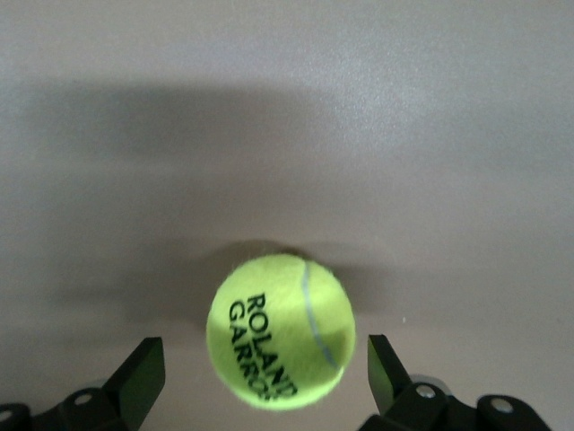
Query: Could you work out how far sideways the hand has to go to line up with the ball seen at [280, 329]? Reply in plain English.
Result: Measured left/right from the fingertips, the ball seen at [280, 329] sits 0.007 m to the right.
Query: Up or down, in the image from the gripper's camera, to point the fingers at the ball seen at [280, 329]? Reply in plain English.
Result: Per the wrist feed, pointing the jaws at the ball seen at [280, 329] needs a move up.
